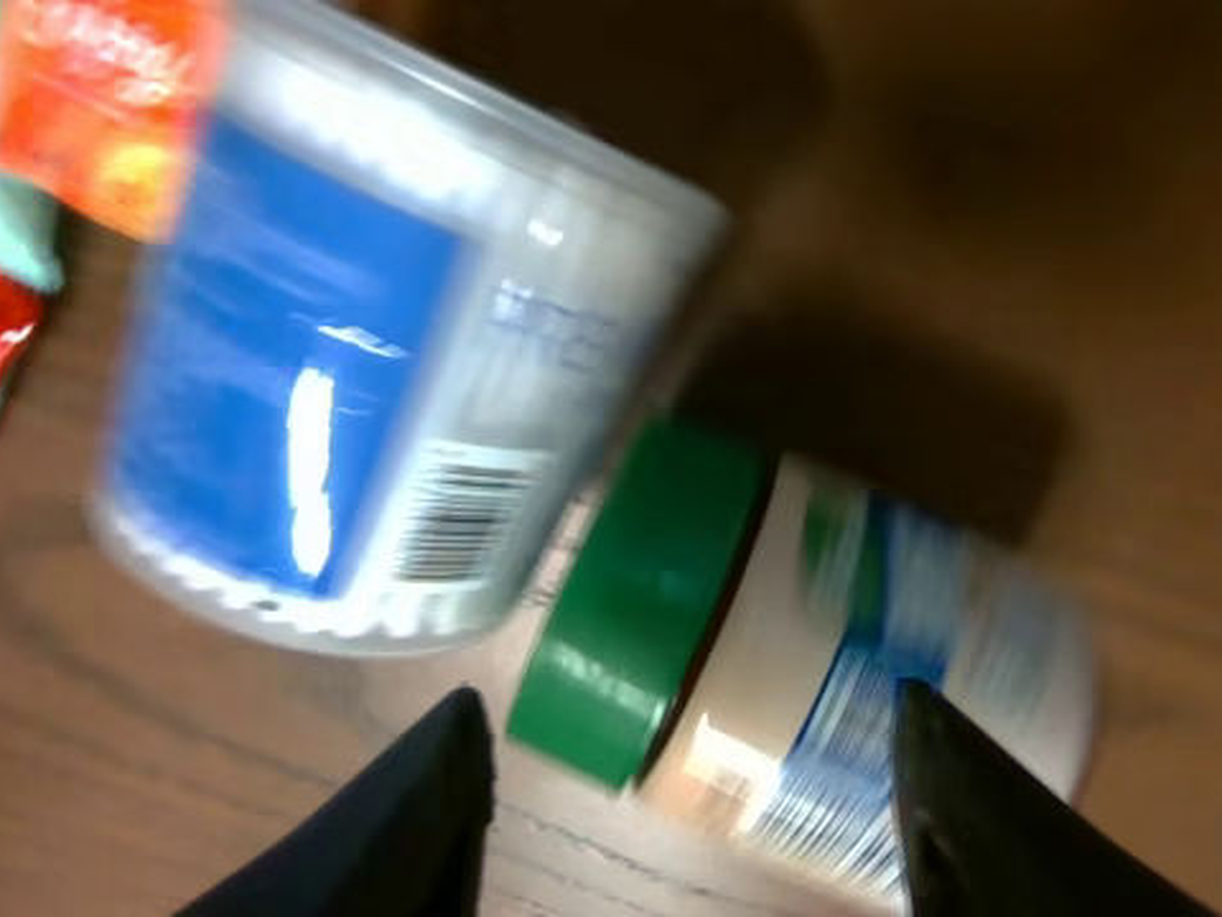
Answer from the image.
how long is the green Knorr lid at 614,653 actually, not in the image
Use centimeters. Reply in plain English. Physically, the green Knorr lid at 614,653 is about 5.5 cm in length.
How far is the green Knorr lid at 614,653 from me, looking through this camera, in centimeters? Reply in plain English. The estimated depth of the green Knorr lid at 614,653 from the camera is 11.8 cm.
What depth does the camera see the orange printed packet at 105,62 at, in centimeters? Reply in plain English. The orange printed packet at 105,62 is at a depth of 14.6 cm.
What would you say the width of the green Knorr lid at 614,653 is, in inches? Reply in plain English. To grasp the green Knorr lid at 614,653, the gripper must open about 0.8 in.
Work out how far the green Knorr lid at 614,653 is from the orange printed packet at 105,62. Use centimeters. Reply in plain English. Measured in 3D, the distance from the green Knorr lid at 614,653 to the orange printed packet at 105,62 is 13.8 cm.
